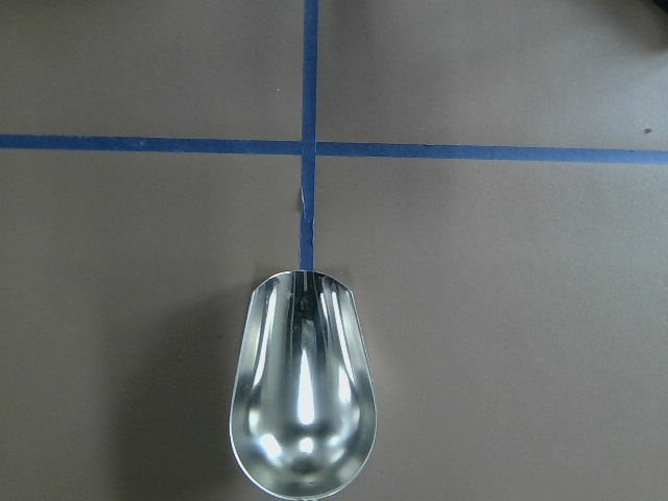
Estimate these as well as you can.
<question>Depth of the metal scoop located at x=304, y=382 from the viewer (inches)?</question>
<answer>12.9 inches</answer>
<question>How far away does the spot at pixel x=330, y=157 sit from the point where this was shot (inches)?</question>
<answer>13.8 inches</answer>
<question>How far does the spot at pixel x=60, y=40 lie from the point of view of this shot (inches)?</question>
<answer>13.2 inches</answer>
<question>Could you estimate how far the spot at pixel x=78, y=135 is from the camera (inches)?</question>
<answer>13.3 inches</answer>
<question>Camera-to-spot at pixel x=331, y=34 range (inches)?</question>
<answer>13.7 inches</answer>
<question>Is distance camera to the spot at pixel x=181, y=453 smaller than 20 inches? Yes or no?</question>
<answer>yes</answer>
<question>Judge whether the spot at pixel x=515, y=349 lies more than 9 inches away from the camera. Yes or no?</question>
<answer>yes</answer>
